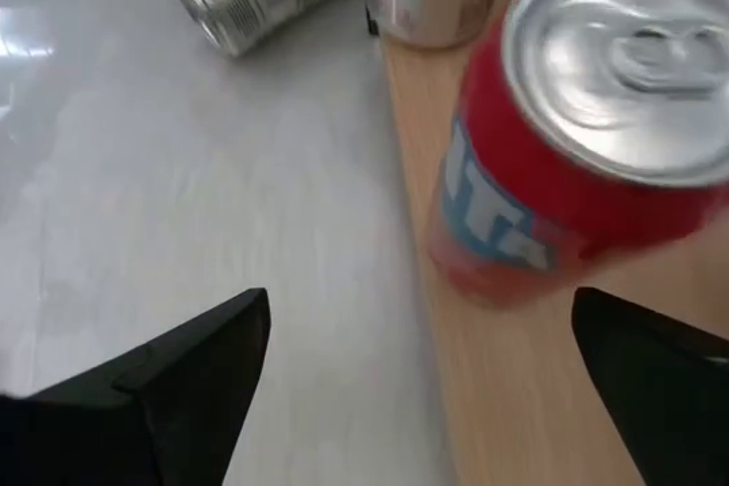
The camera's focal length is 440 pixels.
Query: Is the silver Diet Coke can near <238, 20> or the red canned beverage near <633, 99> nearer my end effector?
Result: the red canned beverage
